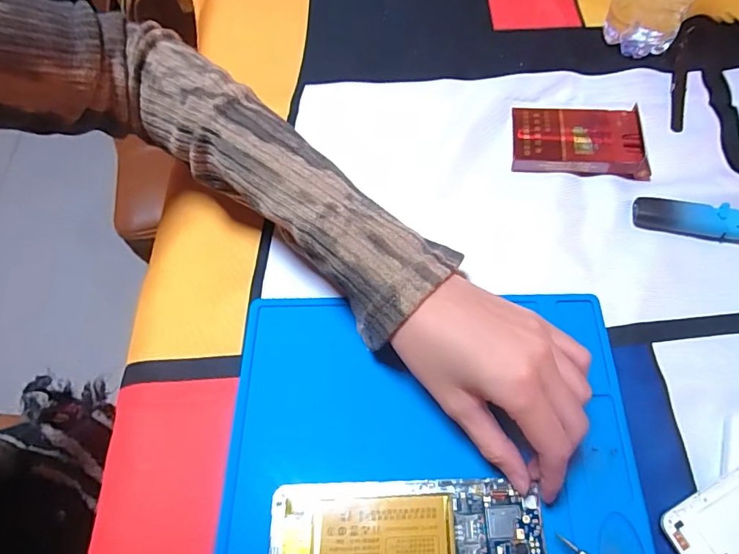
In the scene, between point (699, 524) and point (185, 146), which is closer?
point (699, 524)

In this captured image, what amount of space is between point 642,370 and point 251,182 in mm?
262

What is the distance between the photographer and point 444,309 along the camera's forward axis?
235 mm

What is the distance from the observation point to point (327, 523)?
0.800ft

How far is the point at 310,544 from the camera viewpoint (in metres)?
0.240

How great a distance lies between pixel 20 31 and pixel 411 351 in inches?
9.59

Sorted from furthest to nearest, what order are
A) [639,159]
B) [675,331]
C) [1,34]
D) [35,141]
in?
[35,141] > [639,159] > [675,331] > [1,34]

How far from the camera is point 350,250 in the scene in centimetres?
25.0

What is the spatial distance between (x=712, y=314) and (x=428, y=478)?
0.219 m

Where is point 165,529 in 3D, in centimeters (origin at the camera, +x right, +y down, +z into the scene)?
(-10.9, 13.6, 26.1)

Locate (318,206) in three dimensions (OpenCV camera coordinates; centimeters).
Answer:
(-2.6, -3.7, 26.0)

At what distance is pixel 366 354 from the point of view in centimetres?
29.5

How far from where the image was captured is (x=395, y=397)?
280 millimetres

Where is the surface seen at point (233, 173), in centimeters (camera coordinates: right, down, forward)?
(-7.6, -5.9, 28.6)

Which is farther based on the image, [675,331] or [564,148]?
[564,148]

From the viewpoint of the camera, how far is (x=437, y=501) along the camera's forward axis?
24.3cm

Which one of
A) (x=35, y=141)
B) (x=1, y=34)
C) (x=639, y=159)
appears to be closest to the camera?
(x=1, y=34)

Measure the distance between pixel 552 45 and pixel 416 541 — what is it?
423 millimetres

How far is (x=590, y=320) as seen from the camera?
296 millimetres

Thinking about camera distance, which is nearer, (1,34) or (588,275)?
(1,34)

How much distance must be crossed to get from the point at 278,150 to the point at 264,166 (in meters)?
0.013

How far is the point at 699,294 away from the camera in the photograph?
300mm

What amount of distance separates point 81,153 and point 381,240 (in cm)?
119.5
